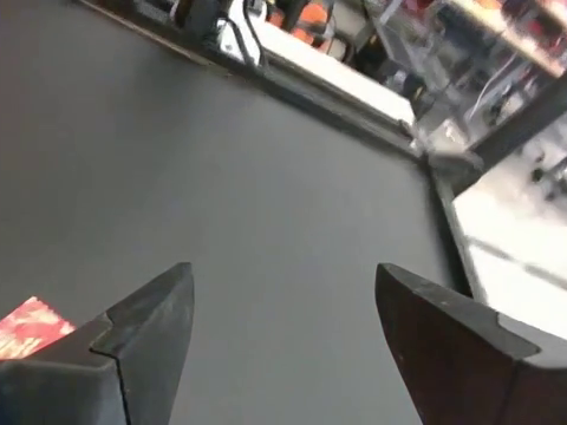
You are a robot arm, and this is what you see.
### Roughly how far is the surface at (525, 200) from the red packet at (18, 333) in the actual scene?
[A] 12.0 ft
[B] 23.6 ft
[A]

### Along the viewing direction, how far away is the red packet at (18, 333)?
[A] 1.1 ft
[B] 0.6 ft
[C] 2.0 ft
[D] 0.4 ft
[B]

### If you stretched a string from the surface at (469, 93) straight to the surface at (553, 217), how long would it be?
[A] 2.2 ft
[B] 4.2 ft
[B]

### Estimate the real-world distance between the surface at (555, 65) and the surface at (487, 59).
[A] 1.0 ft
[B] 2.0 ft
[B]

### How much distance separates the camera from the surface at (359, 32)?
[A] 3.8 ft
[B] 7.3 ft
[B]

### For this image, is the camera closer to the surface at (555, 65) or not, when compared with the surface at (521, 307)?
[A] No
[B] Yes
[A]

